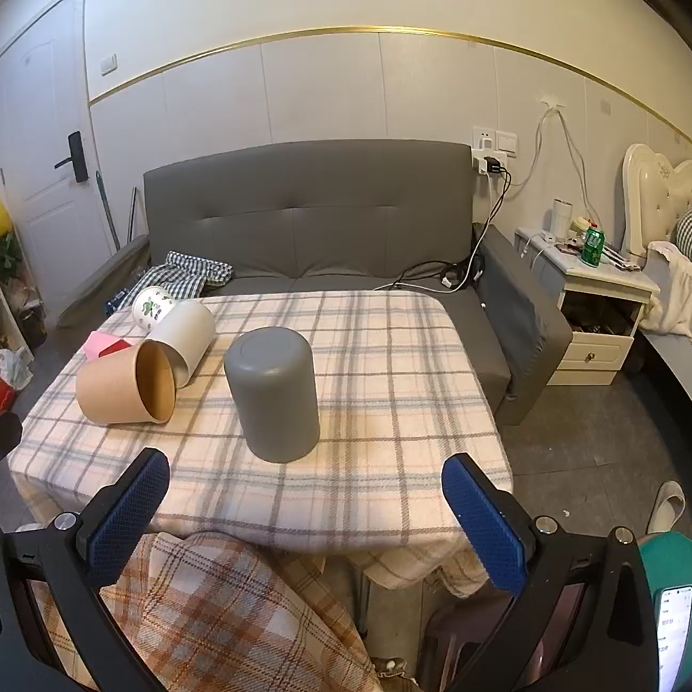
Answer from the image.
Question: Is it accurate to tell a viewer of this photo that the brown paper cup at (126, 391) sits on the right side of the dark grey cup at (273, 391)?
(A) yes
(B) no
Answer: (B)

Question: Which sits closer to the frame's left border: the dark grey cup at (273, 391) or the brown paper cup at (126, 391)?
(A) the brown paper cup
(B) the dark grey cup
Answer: (A)

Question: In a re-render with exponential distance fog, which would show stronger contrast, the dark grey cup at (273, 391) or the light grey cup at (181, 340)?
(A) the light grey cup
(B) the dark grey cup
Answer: (B)

